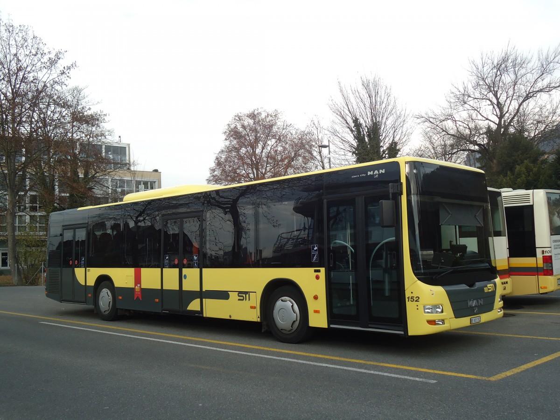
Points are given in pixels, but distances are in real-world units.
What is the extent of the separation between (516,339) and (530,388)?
335 centimetres

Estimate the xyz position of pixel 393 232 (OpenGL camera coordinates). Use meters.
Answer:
(1.70, -0.33, -7.53)

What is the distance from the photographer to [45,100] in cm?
3027

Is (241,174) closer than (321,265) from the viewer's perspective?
No

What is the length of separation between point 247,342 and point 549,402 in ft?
17.5

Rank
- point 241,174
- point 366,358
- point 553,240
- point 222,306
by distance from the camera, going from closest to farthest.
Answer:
point 366,358 → point 222,306 → point 553,240 → point 241,174

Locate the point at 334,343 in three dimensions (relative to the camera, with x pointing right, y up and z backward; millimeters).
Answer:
(967, -2378, -8906)

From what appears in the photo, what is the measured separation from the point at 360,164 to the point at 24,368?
604 centimetres

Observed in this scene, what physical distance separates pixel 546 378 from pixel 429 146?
3461cm

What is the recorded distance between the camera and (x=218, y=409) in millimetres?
5242

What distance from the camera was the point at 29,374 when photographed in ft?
23.5

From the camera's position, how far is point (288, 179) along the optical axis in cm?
912

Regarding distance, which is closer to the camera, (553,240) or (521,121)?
(553,240)

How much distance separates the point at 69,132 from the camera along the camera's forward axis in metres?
31.7

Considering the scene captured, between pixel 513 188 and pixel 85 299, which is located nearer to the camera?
pixel 85 299

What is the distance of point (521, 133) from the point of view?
33719mm

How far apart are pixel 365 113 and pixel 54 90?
63.3 ft

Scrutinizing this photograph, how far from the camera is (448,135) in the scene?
38406mm

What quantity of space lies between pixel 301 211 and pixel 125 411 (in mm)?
4576

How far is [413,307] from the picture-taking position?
720cm

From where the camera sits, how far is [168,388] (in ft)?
20.1

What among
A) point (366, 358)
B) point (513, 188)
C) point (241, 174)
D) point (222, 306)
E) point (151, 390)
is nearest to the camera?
point (151, 390)

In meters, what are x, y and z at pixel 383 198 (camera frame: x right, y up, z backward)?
(1.60, 0.18, -7.73)
